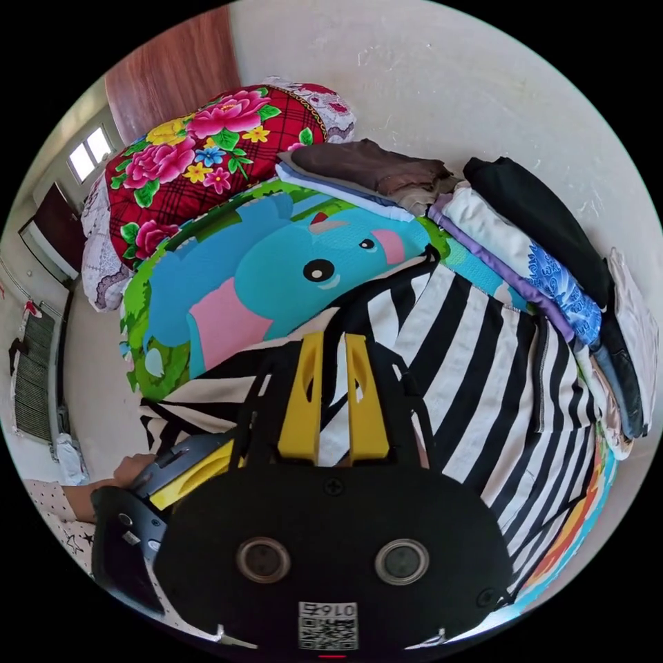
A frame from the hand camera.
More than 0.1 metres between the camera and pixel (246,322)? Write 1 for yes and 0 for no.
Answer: 1
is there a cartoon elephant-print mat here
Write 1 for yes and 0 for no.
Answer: 1
